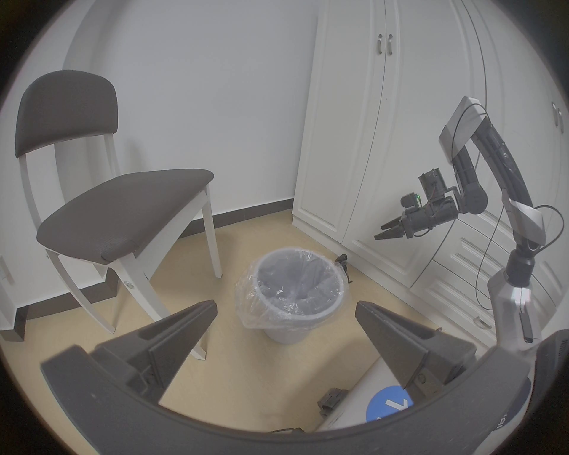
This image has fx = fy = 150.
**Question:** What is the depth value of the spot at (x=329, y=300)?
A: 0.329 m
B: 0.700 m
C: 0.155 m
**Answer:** A

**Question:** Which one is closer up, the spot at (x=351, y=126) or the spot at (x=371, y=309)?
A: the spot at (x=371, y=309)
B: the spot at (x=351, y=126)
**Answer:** A

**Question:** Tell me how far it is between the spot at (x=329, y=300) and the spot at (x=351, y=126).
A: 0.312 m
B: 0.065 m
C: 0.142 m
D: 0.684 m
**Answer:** D

